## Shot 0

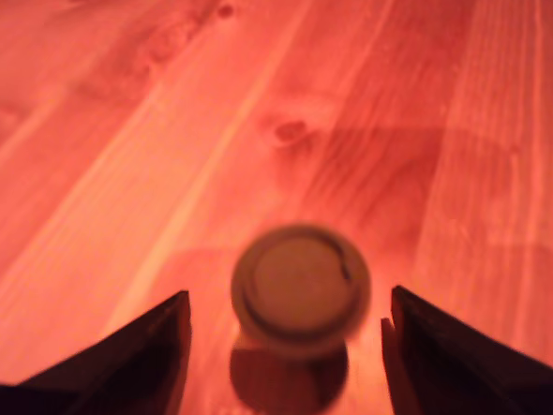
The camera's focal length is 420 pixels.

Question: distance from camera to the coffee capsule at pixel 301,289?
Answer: Roughly 0.106 m.

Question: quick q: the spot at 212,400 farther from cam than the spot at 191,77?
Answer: No.

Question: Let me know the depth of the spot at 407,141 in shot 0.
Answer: Roughly 0.185 m.

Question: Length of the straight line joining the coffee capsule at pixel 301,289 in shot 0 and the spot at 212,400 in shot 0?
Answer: Roughly 0.052 m.

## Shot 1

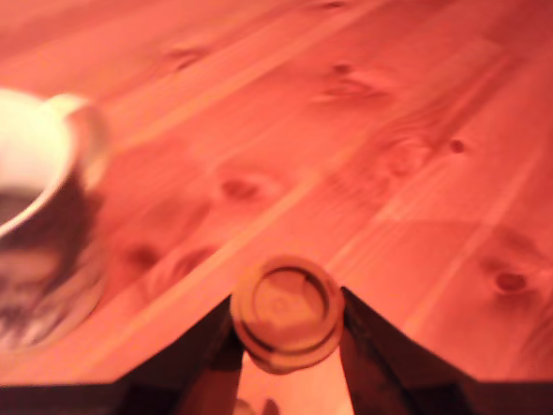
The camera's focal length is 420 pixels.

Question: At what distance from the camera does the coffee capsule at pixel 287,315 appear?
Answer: Roughly 0.108 m.

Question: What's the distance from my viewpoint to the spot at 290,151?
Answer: Roughly 0.279 m.

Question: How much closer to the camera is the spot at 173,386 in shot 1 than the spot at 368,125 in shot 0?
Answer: 0.116 m.

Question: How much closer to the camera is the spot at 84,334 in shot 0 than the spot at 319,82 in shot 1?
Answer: 0.183 m.

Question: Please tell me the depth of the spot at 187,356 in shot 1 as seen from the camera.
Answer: Roughly 0.087 m.

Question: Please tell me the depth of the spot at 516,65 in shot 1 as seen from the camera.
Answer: Roughly 0.364 m.

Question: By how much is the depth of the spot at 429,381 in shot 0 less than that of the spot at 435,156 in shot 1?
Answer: 0.188 m.

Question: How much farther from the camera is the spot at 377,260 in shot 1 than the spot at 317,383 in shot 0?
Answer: 0.105 m.

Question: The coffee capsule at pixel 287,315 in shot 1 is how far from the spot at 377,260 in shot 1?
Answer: Roughly 0.138 m.

